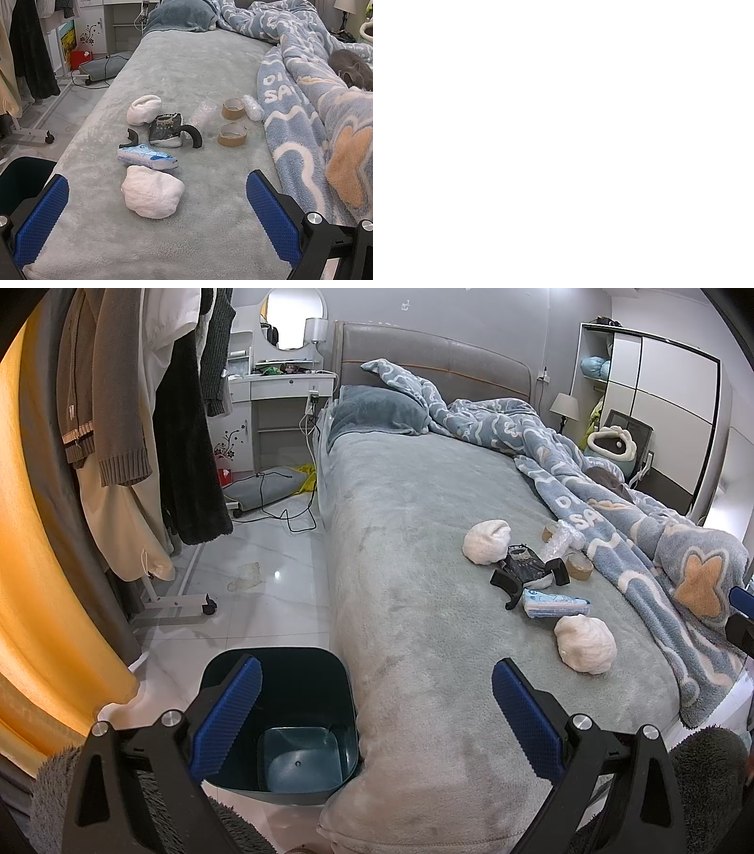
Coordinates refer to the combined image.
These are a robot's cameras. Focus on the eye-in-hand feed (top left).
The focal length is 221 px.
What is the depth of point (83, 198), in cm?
26.6
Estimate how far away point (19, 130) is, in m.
0.989
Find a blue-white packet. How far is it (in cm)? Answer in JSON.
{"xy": [147, 157], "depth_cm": 27.4}
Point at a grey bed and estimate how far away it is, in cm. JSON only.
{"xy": [179, 69], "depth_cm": 64.3}
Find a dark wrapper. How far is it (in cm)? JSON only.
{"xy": [167, 133], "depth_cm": 36.2}
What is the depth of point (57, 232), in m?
0.217
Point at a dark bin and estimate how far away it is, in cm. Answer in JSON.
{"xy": [21, 187], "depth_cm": 54.9}
